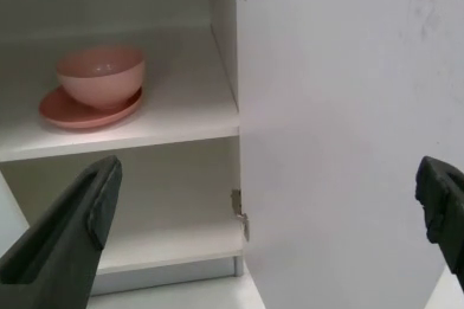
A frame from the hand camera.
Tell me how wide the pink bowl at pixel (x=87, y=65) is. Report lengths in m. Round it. 0.12
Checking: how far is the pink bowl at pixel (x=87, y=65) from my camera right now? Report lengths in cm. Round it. 66
